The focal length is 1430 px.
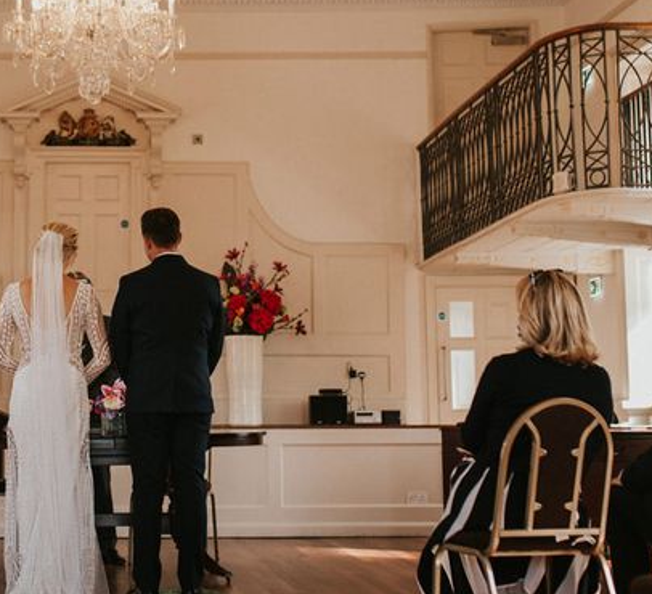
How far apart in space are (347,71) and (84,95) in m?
3.99

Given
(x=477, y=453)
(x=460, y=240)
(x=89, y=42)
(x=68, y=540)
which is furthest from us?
(x=460, y=240)

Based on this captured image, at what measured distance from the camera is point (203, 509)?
22.3ft

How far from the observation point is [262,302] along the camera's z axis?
12057mm

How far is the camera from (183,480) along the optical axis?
6.73 metres

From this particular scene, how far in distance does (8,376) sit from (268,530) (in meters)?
2.70

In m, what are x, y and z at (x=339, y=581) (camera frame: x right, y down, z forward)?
(0.07, 1.56, 7.97)

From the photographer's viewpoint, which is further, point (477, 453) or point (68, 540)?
point (68, 540)

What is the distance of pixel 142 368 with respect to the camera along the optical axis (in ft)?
21.8

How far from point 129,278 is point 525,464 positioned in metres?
2.43

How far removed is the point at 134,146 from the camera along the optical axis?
12544mm

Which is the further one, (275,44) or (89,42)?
(275,44)

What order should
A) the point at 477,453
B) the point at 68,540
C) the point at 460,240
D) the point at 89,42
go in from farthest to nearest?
the point at 460,240 > the point at 89,42 > the point at 68,540 > the point at 477,453

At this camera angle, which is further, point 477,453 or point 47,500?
point 47,500

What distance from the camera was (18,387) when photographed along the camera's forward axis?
6.60m

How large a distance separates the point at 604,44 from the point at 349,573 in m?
3.65

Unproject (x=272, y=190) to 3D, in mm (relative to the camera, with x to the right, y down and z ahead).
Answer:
(-477, -947, 12677)

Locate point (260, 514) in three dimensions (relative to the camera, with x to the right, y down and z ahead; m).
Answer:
(-0.50, 1.66, 11.07)

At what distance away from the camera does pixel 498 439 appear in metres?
5.07

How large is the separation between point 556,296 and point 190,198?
7766 mm

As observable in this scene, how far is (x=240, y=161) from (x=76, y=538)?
6634 mm

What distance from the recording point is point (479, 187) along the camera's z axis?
10.9m

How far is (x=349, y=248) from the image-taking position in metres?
12.7
